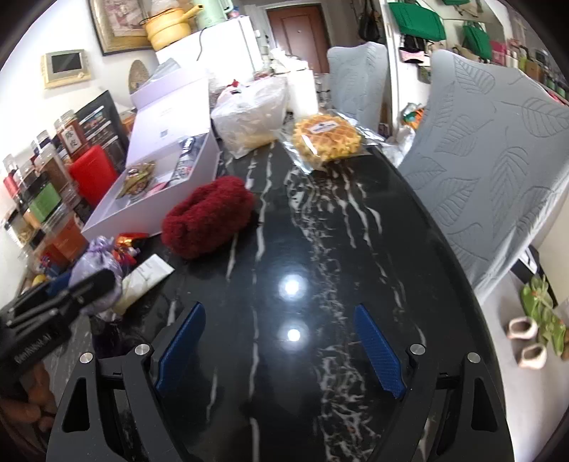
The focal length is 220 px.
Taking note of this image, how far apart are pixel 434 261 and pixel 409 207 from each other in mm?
75

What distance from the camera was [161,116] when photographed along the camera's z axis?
0.413 metres

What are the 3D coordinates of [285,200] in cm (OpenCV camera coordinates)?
(0.7, -5.0, 25.6)

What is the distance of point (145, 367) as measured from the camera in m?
0.061

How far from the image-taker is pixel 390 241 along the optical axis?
0.605 feet

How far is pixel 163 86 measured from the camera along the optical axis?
0.415 metres

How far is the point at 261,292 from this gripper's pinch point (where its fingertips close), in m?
0.054

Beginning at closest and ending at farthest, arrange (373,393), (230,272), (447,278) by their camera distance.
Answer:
(373,393) < (447,278) < (230,272)

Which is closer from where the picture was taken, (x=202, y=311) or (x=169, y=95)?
(x=202, y=311)

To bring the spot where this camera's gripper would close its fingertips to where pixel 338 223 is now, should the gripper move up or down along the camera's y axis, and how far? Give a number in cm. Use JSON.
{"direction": "up", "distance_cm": 5.6}

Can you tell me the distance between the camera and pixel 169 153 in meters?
0.395

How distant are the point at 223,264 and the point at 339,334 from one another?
5.03 inches

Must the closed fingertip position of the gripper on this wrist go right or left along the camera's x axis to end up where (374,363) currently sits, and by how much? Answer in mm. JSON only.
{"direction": "right", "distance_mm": 42}

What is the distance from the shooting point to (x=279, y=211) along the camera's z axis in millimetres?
245

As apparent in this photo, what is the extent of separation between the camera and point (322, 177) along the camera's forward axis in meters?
0.275

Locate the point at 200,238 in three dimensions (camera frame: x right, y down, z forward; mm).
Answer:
(-77, -4, 204)

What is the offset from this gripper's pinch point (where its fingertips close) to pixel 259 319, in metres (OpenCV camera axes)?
(-0.017, 0.024, 0.034)

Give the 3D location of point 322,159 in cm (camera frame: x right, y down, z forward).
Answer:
(5.2, -10.3, 25.2)

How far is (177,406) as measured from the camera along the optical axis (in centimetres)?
12.1

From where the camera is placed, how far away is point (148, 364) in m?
0.064

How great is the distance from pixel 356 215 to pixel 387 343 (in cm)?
16.0

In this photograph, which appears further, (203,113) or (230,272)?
(203,113)

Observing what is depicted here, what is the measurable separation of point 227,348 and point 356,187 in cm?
22.0

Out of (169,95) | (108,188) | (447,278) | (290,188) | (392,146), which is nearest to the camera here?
(447,278)

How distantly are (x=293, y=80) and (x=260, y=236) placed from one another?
285mm

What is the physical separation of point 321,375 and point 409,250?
13.0 cm

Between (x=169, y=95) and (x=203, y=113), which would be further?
(x=169, y=95)
